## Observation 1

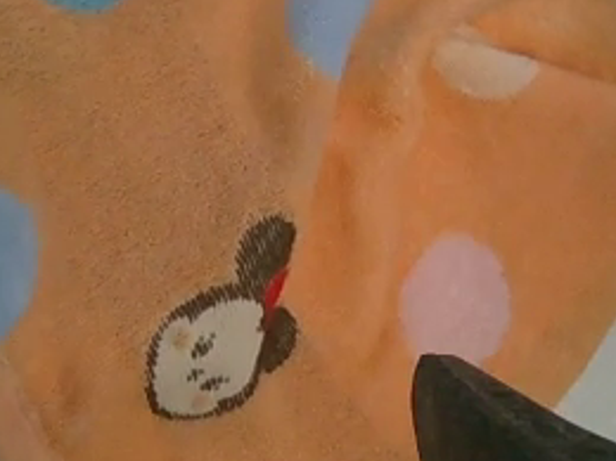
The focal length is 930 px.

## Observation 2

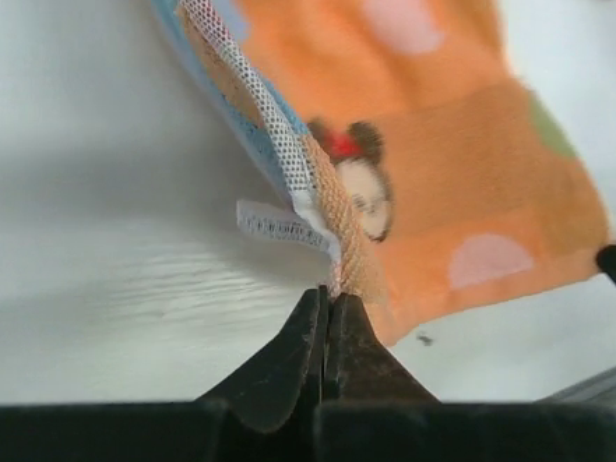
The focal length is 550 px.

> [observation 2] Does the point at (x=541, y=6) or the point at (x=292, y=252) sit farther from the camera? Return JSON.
{"estimate": "point at (x=541, y=6)"}
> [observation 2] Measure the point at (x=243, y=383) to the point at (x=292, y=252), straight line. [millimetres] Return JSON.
{"estimate_mm": 158}
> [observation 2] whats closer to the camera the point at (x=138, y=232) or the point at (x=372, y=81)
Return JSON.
{"estimate": "point at (x=138, y=232)"}
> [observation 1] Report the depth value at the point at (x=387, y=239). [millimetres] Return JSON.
{"estimate_mm": 287}
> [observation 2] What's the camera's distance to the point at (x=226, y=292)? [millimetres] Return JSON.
{"estimate_mm": 231}
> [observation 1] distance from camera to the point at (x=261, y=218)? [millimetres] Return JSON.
{"estimate_mm": 256}
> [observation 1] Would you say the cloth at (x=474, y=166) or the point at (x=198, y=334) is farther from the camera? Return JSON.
{"estimate": "cloth at (x=474, y=166)"}
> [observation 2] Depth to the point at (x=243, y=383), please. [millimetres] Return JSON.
{"estimate_mm": 85}
